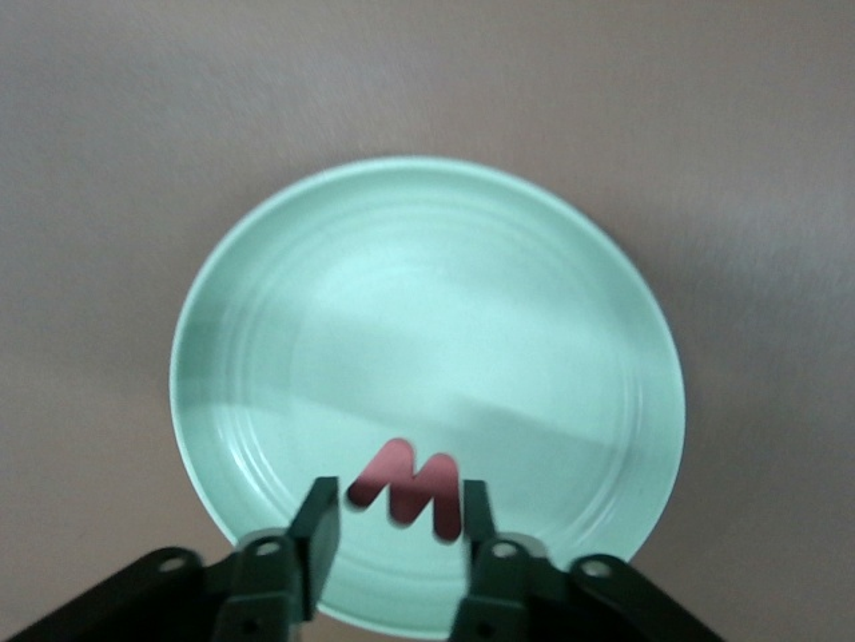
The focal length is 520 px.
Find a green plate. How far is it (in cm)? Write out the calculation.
Pixel: (425, 301)
Edges: (175, 337), (681, 376)
Apparent size = √((681 − 175)² + (376 − 337)²) = 508 px
True size ≈ 19.1 cm
Depth = focal length × true size / apparent size = 520 × 19.1 / 508 = 19.6 cm
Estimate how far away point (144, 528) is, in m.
0.26
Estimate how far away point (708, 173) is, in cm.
19.0
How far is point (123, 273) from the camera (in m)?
0.23
